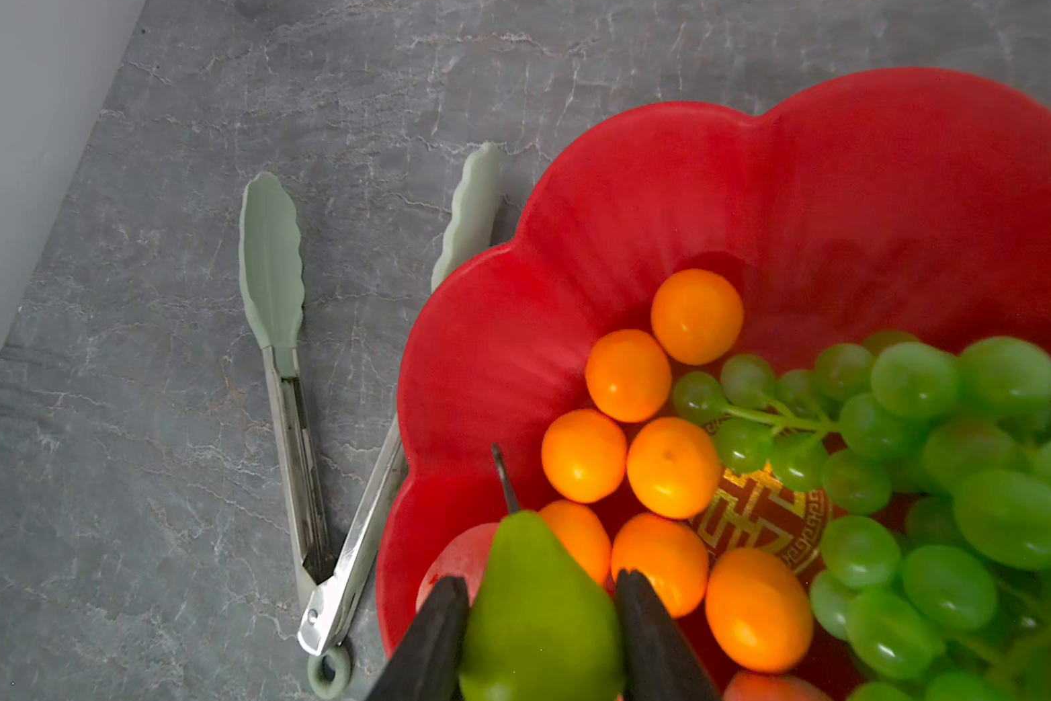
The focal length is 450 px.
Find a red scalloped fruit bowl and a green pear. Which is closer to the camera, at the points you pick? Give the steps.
Red scalloped fruit bowl: at (909, 201), depth ≈ 13.9 cm
Green pear: at (541, 666), depth ≈ 7.2 cm
Depths: 7.2 < 13.9
Answer: green pear
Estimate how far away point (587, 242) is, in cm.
17.3
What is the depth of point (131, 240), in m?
0.331
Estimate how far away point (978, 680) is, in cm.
10.3
